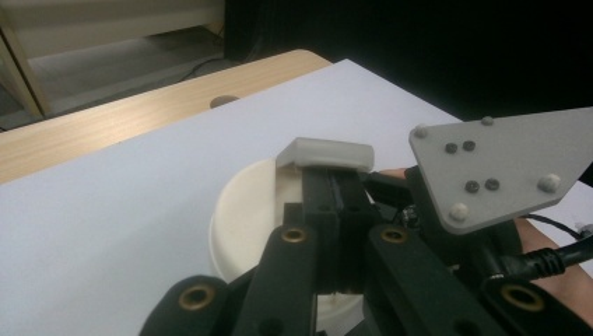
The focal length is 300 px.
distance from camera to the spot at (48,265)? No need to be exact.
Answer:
I'd say 21 centimetres.
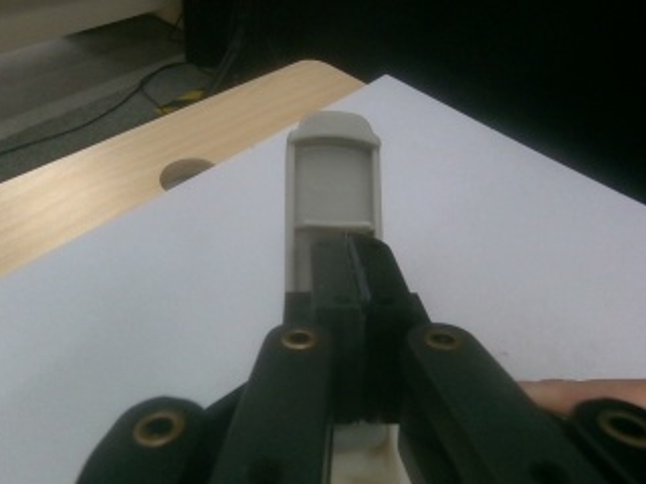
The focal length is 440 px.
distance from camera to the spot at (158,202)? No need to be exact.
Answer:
I'd say 30 centimetres.
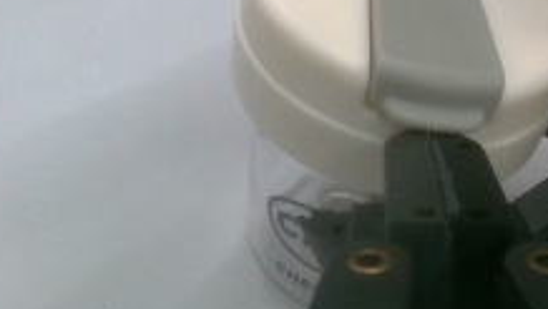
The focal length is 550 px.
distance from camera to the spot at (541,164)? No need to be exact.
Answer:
I'd say 24 centimetres.
